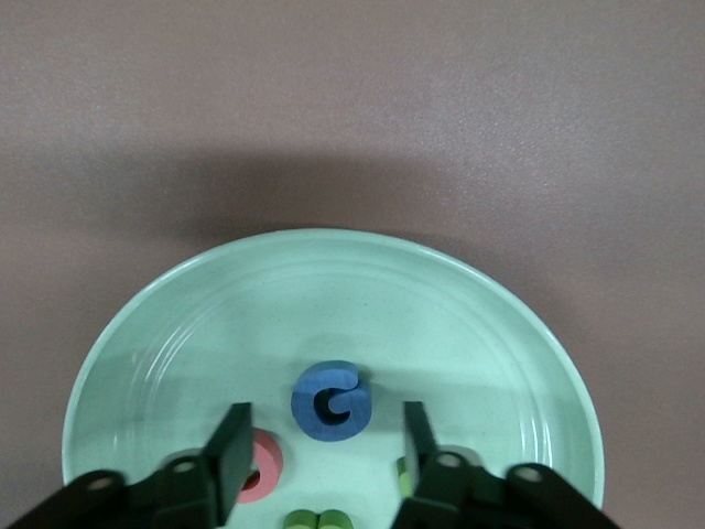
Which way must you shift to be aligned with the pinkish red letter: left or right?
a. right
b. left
b

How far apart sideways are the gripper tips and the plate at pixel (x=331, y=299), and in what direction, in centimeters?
Right by 0.2 cm.

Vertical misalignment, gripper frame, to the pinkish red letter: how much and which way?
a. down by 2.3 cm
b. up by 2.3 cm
a

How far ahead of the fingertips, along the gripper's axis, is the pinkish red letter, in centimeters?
0.7 cm.

